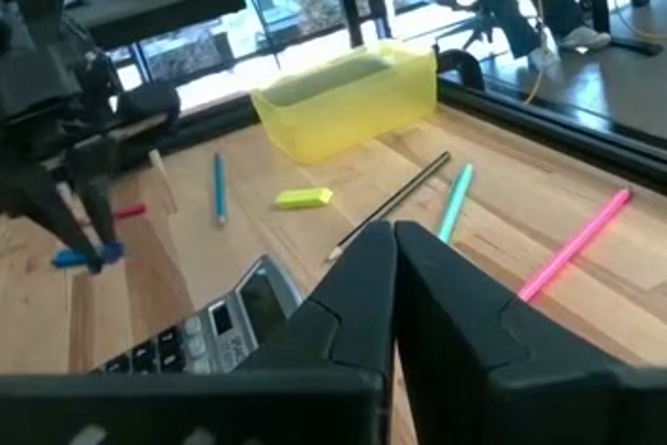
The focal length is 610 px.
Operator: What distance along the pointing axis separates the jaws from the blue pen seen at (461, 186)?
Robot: 0.353 m from the fingertips.
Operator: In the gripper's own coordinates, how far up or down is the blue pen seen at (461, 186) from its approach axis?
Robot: Move the gripper 0.152 m down.
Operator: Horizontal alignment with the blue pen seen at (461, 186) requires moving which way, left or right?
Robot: That's right.
